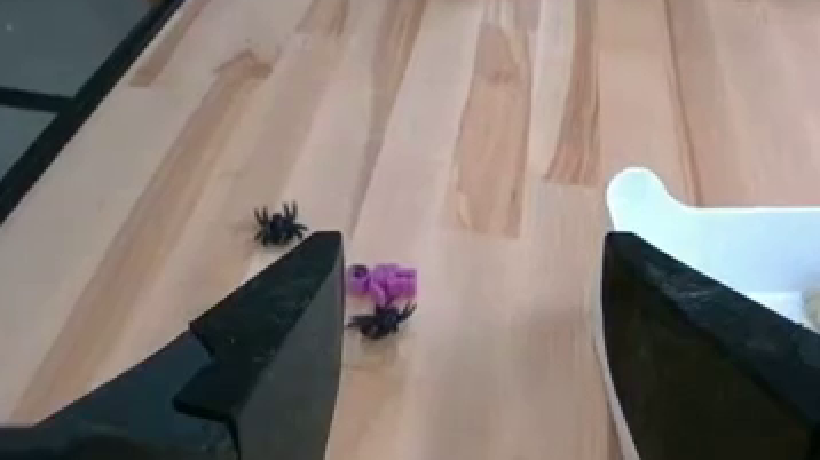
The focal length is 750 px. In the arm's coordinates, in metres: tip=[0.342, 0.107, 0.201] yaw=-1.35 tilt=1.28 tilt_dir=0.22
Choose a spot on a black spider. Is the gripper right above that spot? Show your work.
Black spider: pixel (280, 230)
Where the gripper would land: below the image
Offset right in the image ≈ -0.083 m
Offset up in the image ≈ 0.213 m
Image right, in the arm's axes = (cos(yaw), sin(yaw)) = (cos(-1.35), sin(-1.35)) = (0.219, -0.976)
Image up, in the arm's axes = (-sin(yaw), cos(yaw)) = (0.976, 0.219)
Move = offset right · image right + offset up · image up = -0.083 · (0.219, -0.976) + 0.213 · (0.976, 0.219) = (0.190, 0.128) m
Goal = tip + move = (0.342, 0.107) + (0.190, 0.128) = (0.532, 0.235) m
Distance to move = √(0.190² + 0.128²) = 0.229 m
Lined up (within 0.02 m)? 0.229 ≥ 0.02, so no
